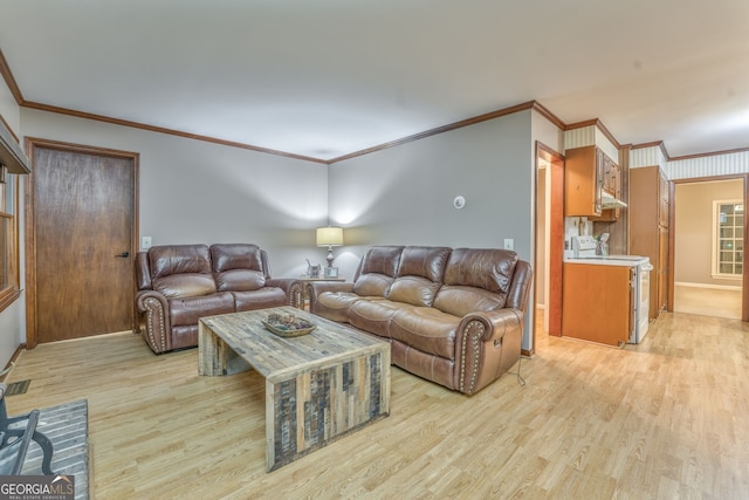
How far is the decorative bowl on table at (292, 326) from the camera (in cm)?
233.2
